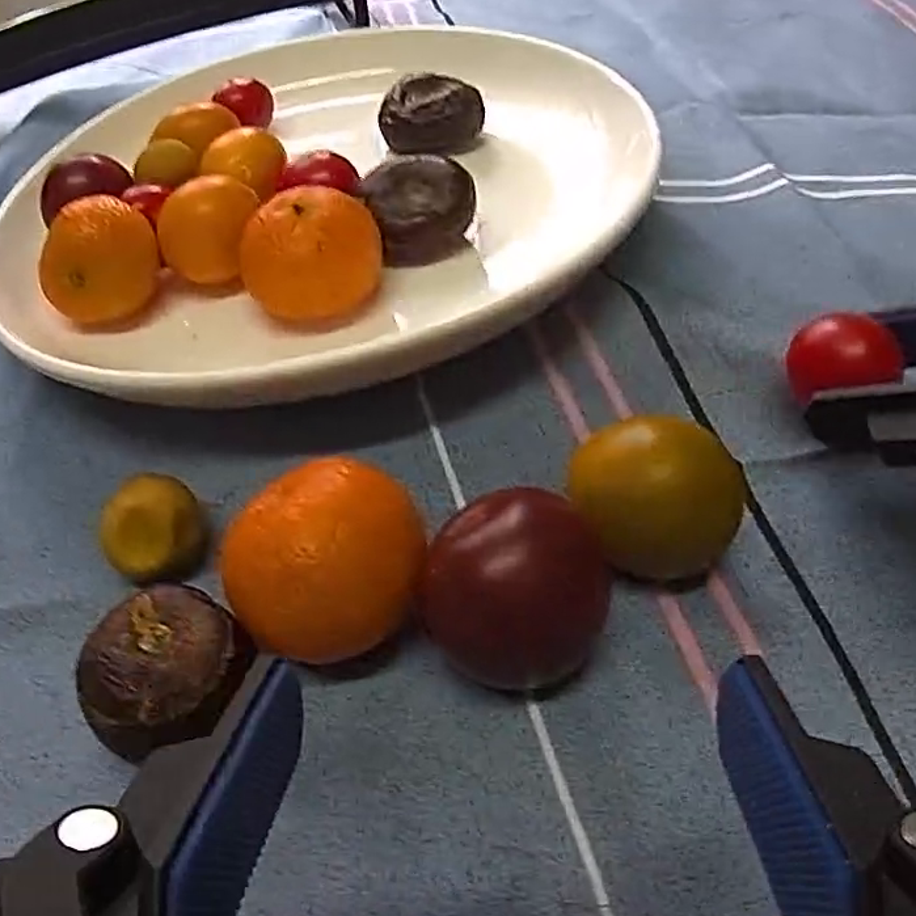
If every pixel's x is replaced by image width minus x, does the bright orange mandarin located at (324, 552) then sit to the right or left of the dark brown wrinkled fruit located at (157, 671)?
left
Printed on a clear overhead transparency and flipped over, which side of the bright orange mandarin located at (324, 552) would the dark brown wrinkled fruit located at (157, 671) show up on, left or right?
right
